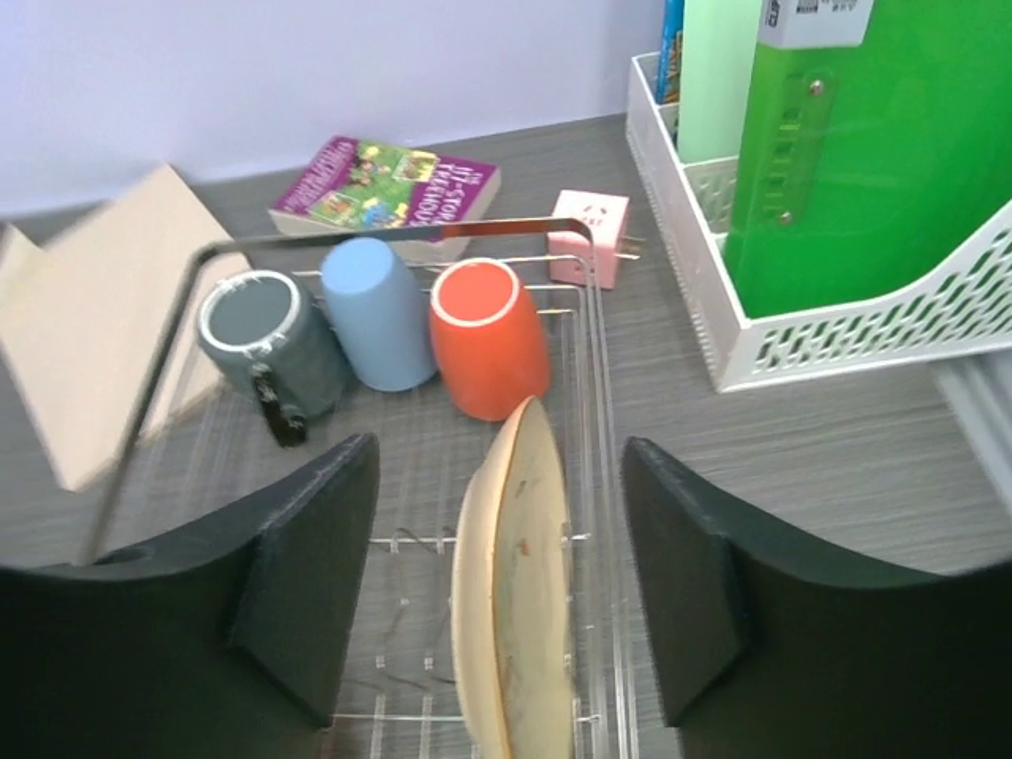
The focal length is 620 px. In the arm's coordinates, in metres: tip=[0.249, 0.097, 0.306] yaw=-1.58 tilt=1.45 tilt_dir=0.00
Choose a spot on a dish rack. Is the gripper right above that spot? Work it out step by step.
Dish rack: pixel (399, 710)
Going straight down, the gripper lands at: (556, 635)
Offset right in the image ≈ -0.105 m
Offset up in the image ≈ -0.031 m
Image right, in the arm's axes = (cos(yaw), sin(yaw)) = (cos(-1.58), sin(-1.58)) = (-0.009, -1.000)
Image up, in the arm's axes = (-sin(yaw), cos(yaw)) = (1.000, -0.009)
Move = offset right · image right + offset up · image up = -0.105 · (-0.009, -1.000) + (-0.031) · (1.000, -0.009) = (-0.030, 0.105) m
Target = tip + move = (0.249, 0.097) + (-0.030, 0.105) = (0.219, 0.202) m
Distance to move = √((-0.030)² + 0.105²) = 0.109 m
Lined up (within 0.02 m)? 0.109 ≥ 0.02, so no
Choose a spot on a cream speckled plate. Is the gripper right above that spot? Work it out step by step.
Cream speckled plate: pixel (503, 505)
Going straight down, the gripper lands at: (556, 635)
Offset right in the image ≈ -0.013 m
Offset up in the image ≈ 0.030 m
Image right, in the arm's axes = (cos(yaw), sin(yaw)) = (cos(-1.58), sin(-1.58)) = (-0.009, -1.000)
Image up, in the arm's axes = (-sin(yaw), cos(yaw)) = (1.000, -0.009)
Move = offset right · image right + offset up · image up = -0.013 · (-0.009, -1.000) + 0.030 · (1.000, -0.009) = (0.030, 0.013) m
Target = tip + move = (0.249, 0.097) + (0.030, 0.013) = (0.279, 0.110) m
Distance to move = √(0.030² + 0.013²) = 0.033 m
Lined up (within 0.02 m)? 0.033 ≥ 0.02, so no
